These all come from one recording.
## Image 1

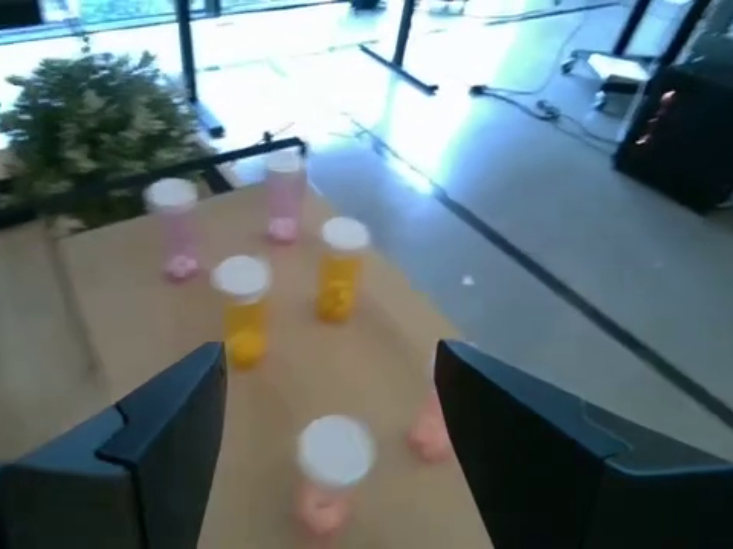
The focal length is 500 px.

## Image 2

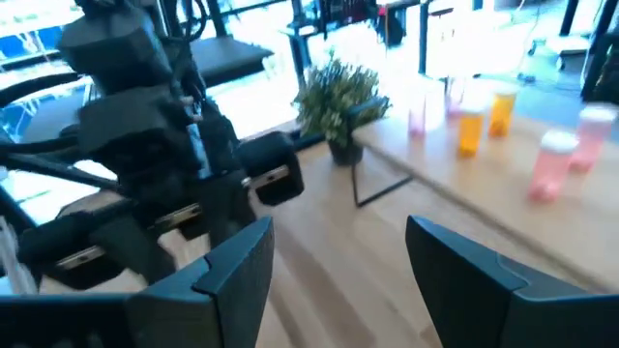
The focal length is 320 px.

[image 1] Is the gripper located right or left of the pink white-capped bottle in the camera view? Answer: Right
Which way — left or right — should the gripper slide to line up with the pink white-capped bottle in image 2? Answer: Right
